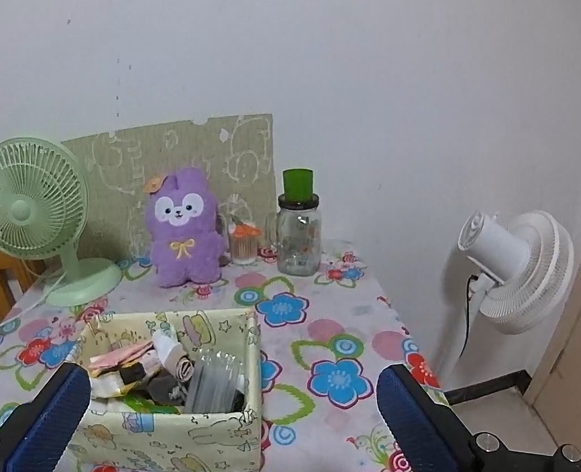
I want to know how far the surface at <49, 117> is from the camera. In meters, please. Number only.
0.568
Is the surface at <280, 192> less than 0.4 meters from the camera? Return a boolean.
False
